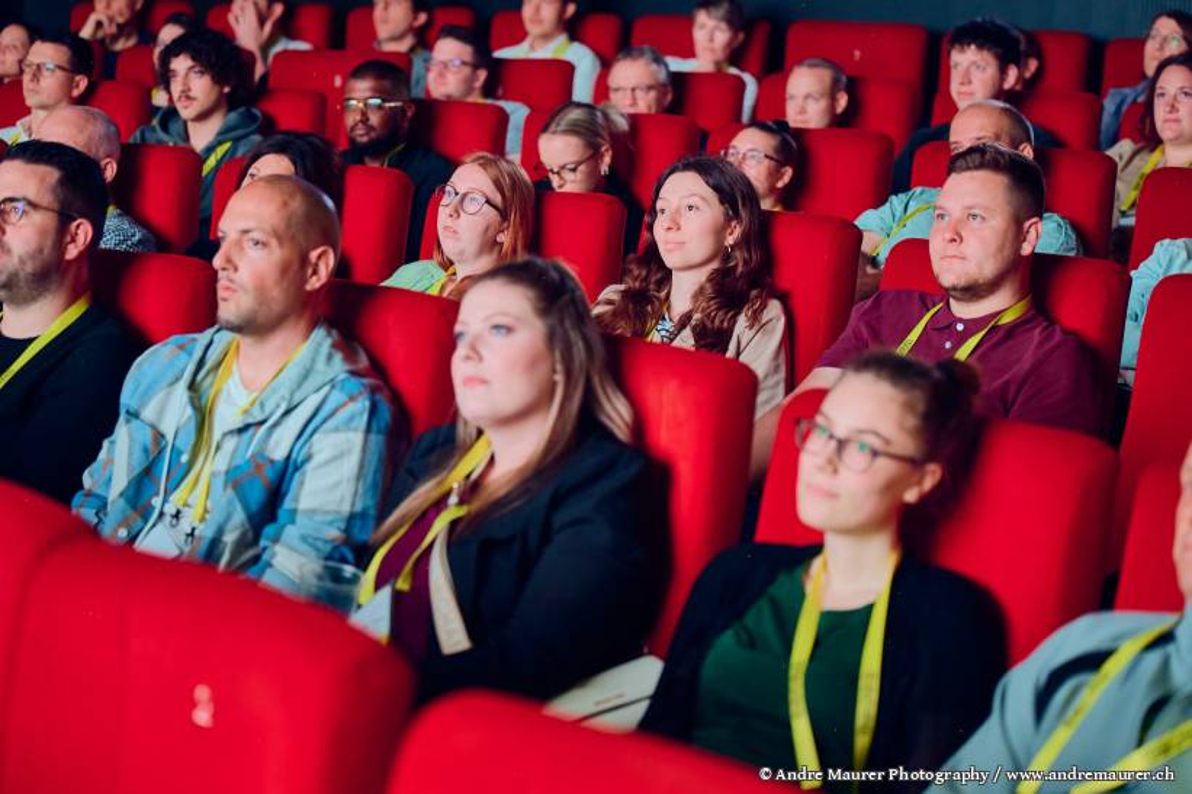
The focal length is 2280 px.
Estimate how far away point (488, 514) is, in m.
3.23
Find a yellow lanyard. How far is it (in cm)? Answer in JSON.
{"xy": [863, 675], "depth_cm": 287.6}
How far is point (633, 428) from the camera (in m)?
3.29
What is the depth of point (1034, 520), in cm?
293.1
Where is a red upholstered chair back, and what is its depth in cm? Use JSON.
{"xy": [995, 520], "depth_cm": 297.3}
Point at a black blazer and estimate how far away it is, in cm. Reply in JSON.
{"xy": [912, 661], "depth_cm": 286.4}
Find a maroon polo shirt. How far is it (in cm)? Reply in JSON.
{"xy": [1002, 357], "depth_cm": 388.8}
